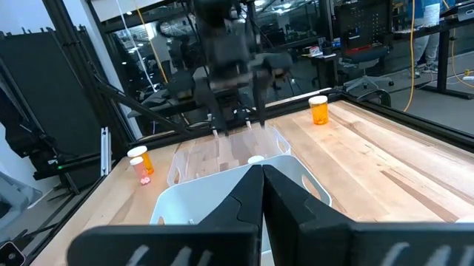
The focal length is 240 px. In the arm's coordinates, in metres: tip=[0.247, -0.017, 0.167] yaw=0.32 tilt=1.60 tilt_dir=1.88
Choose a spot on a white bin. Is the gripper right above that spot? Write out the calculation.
White bin: pixel (181, 210)
Spot straight below the gripper: below the picture
Offset right in the picture ≈ -0.131 m
Offset up in the picture ≈ 0.190 m
Picture right, in the arm's axes = (cos(yaw), sin(yaw)) = (cos(0.32), sin(0.32)) = (0.949, 0.315)
Picture up, in the arm's axes = (-sin(yaw), cos(yaw)) = (-0.315, 0.949)
Move = offset right × picture right + offset up × picture up = -0.131 × (0.949, 0.315) + 0.190 × (-0.315, 0.949) = (-0.184, 0.139) m
Goal = tip + move = (0.247, -0.017) + (-0.184, 0.139) = (0.063, 0.122) m
Length of the move = √((-0.184)² + 0.139²) = 0.231 m
Lined up (within 0.02 m)? 0.231 ≥ 0.02, so no
